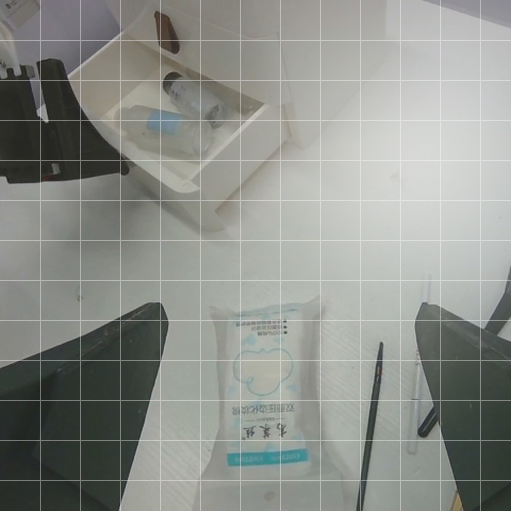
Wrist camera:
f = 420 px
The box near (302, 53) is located 0.305 metres from the end effector's fingertips.
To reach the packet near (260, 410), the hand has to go left.
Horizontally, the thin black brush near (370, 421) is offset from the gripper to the right.
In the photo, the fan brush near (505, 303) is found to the right of the gripper.
